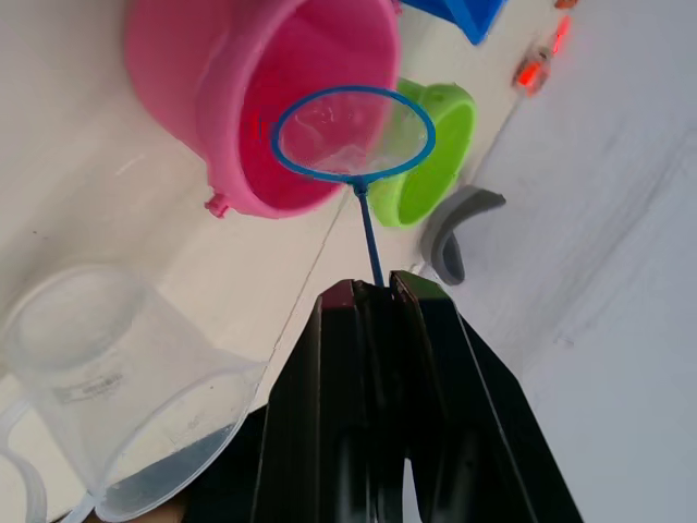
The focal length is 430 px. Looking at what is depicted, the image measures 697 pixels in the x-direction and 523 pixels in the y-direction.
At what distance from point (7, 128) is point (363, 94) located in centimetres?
14.4

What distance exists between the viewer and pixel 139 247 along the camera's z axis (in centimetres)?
24.7

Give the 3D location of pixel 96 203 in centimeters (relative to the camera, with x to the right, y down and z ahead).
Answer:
(-12.7, -2.7, 21.2)

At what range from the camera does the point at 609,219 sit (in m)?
0.656

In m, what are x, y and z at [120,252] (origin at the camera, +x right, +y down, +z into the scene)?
(-0.129, -0.003, 0.238)

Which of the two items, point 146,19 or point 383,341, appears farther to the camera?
point 146,19

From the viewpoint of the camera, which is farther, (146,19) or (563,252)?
(563,252)

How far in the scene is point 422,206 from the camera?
15.10 inches

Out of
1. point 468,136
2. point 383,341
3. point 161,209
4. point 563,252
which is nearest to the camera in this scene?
point 383,341

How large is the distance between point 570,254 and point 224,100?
678 mm

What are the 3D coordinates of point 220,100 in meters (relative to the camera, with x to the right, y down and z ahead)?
(-0.047, -0.057, 0.154)

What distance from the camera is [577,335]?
2.291ft

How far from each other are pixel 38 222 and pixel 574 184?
2.297ft

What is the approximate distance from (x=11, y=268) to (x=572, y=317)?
29.01 inches

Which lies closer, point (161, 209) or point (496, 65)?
point (161, 209)

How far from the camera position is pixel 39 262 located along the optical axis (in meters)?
0.207

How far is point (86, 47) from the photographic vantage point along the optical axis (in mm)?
169

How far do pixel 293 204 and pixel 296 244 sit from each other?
0.589 feet

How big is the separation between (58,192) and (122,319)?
0.262ft

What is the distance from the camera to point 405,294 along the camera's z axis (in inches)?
3.02

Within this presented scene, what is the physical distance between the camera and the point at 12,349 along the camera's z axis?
20.7 cm

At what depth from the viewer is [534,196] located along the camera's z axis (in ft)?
2.303

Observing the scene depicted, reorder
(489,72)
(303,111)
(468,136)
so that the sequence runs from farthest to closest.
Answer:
1. (489,72)
2. (468,136)
3. (303,111)
